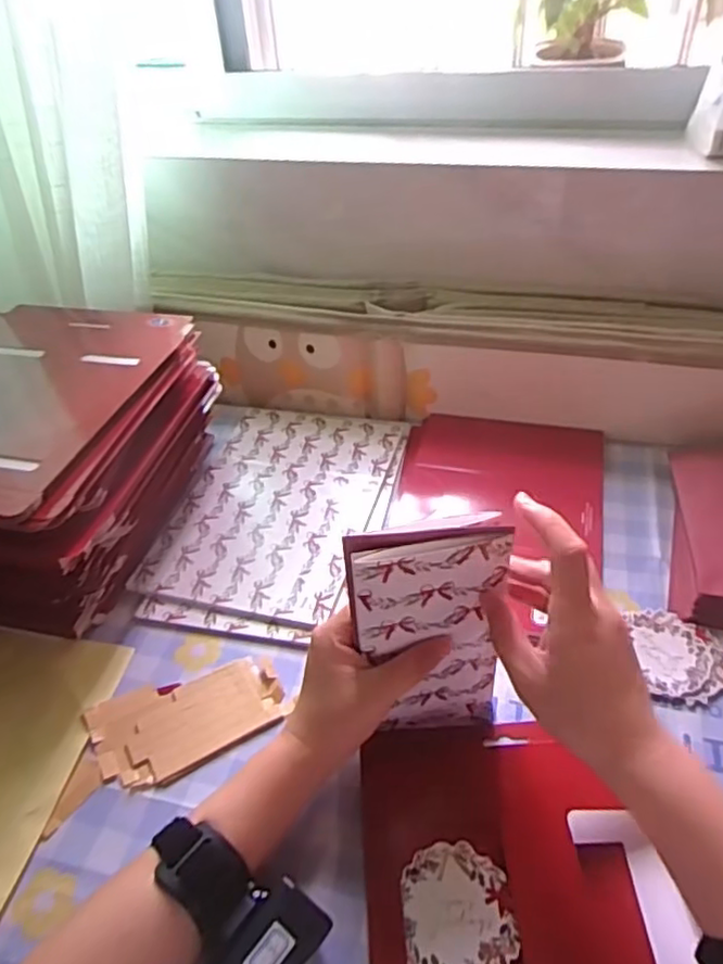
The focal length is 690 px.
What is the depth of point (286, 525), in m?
0.631
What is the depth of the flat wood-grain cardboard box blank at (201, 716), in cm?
48.5
